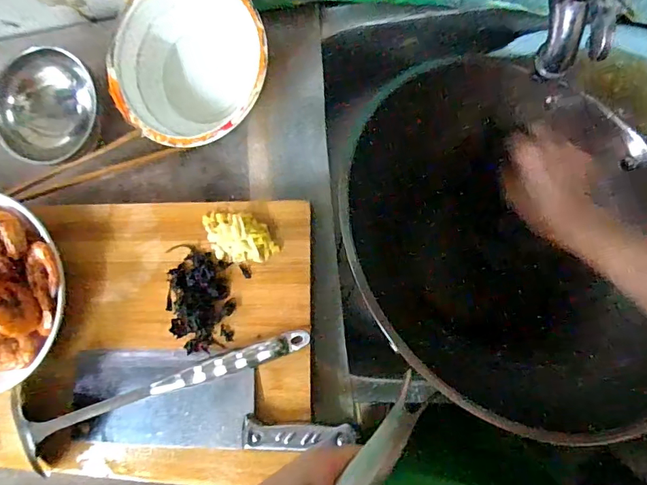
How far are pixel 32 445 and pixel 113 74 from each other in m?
0.353

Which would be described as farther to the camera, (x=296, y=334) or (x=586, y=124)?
(x=586, y=124)

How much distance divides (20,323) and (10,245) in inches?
3.08

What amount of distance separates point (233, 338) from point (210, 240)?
9.8cm

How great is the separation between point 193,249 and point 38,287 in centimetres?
15.4

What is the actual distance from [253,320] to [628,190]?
15.66 inches

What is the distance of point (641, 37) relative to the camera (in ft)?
1.425

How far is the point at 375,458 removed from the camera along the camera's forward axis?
0.276 metres

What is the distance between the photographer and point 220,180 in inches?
18.60

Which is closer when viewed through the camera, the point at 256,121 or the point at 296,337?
the point at 296,337

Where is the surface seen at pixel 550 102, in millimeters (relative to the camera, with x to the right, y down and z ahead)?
(238, -147, 474)

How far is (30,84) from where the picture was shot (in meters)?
0.466

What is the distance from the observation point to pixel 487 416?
315 millimetres

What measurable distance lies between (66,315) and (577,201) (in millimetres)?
502

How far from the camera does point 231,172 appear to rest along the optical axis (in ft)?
1.536

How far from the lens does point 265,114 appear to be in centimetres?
46.5

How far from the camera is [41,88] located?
468mm

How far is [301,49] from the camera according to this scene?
0.457 m

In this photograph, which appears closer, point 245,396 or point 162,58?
point 245,396

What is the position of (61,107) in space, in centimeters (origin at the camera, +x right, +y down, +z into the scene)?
(-27.1, -13.9, 47.7)

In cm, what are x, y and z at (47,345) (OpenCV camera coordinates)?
(-27.3, 10.2, 44.5)
